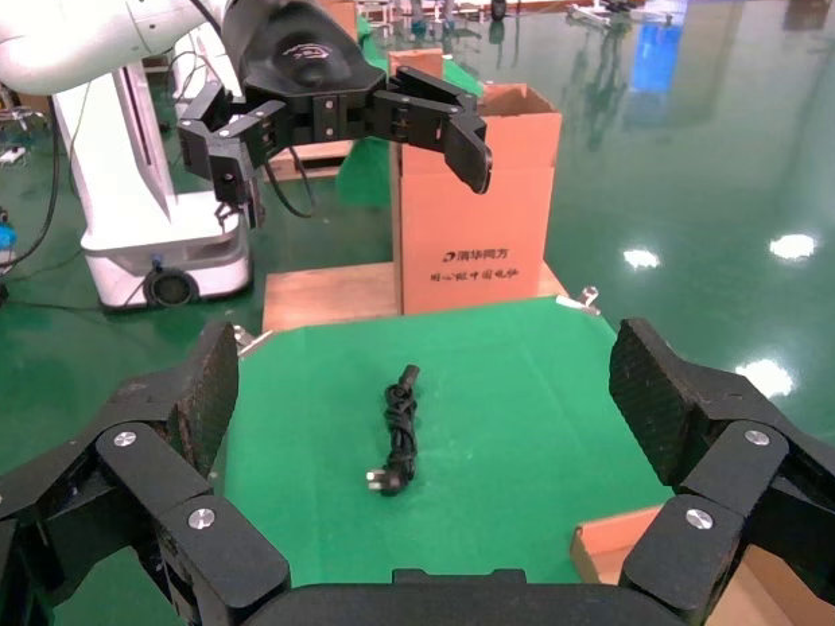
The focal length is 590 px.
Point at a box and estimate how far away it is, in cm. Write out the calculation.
Location: (468, 234)
Edges: (395, 199), (550, 199)
Apparent span = 550 - 395 = 155 px
Actual span ≈ 42.4 cm
Depth = focal length · actual span / apparent span = 590 · 42.4 / 155 = 161.4 cm
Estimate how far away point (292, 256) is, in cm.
262.6
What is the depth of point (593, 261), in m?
2.349
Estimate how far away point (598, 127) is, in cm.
353.1
